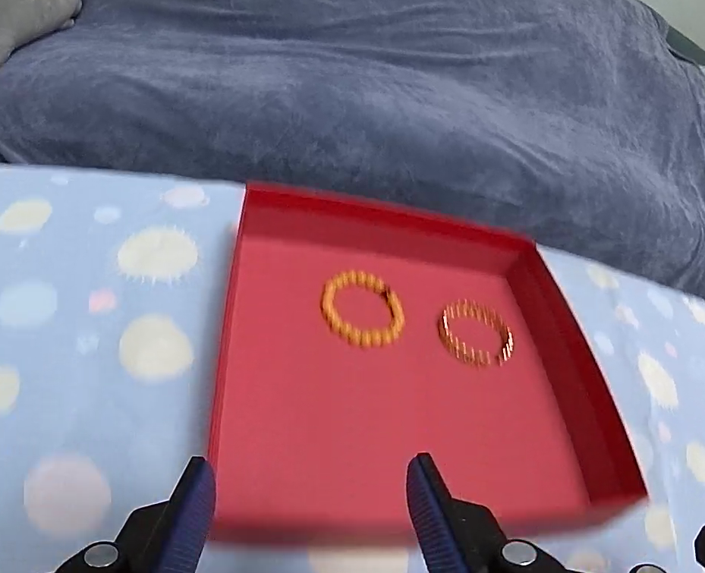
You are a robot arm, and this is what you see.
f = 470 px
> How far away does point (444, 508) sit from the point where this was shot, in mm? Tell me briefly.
Roughly 88 mm from the viewpoint.
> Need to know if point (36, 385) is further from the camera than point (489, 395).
no
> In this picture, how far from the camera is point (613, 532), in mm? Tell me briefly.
243 mm.
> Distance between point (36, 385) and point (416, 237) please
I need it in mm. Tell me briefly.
They're about 294 mm apart.
